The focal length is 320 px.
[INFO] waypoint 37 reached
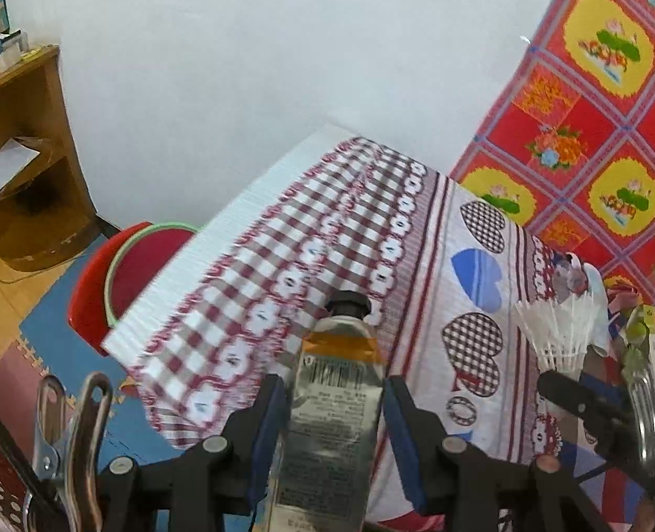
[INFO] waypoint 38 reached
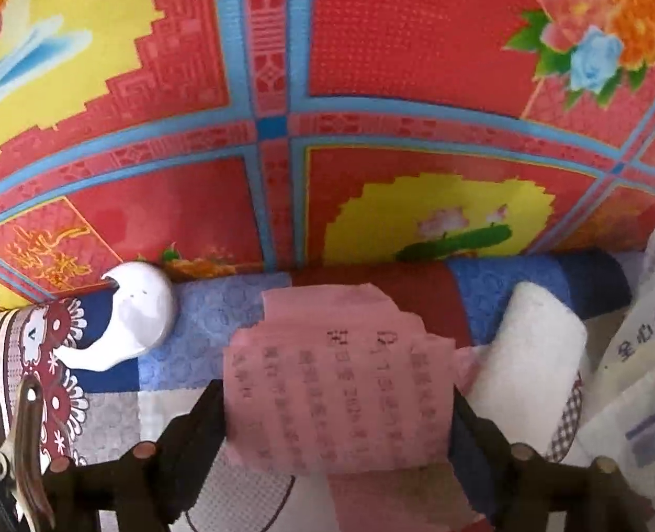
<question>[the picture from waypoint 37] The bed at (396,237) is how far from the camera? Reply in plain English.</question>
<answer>Around 31.3 cm.</answer>
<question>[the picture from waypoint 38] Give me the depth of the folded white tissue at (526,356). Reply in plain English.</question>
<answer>The camera is 9.1 cm from the folded white tissue at (526,356).</answer>
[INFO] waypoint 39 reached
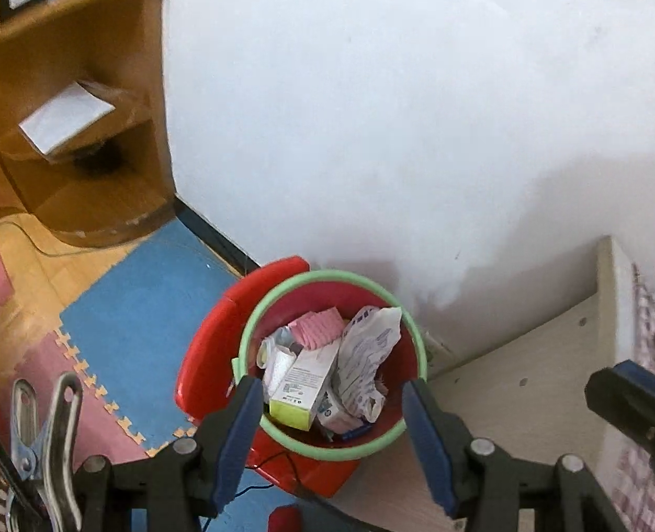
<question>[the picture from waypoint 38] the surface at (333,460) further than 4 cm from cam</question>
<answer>yes</answer>
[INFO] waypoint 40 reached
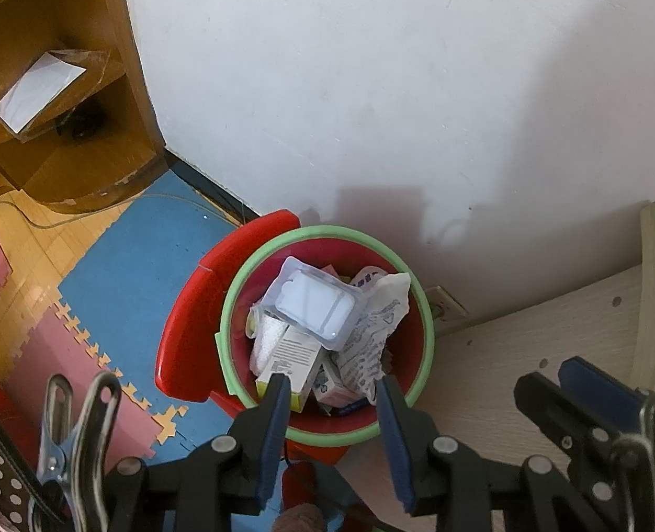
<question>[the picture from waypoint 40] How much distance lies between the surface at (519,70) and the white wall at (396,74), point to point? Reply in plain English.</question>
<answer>My estimate is 13.1 cm.</answer>
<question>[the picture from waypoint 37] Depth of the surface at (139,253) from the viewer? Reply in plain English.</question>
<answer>Approximately 57.6 cm.</answer>
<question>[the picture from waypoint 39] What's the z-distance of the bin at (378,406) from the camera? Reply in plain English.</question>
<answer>That's 36.9 cm.</answer>
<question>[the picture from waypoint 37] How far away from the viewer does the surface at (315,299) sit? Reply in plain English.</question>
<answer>24.9 cm, roughly.</answer>
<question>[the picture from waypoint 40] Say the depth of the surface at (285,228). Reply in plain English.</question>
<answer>Its depth is about 40.4 cm.</answer>
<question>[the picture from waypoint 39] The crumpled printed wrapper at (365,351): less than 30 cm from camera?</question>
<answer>no</answer>
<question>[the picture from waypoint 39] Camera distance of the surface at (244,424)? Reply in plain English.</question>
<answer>The depth is 9.0 cm.</answer>
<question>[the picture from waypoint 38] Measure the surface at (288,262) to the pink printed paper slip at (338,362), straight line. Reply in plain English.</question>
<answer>They're about 4.1 cm apart.</answer>
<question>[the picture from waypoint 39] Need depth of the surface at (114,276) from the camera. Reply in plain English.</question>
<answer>That's 85.1 cm.</answer>
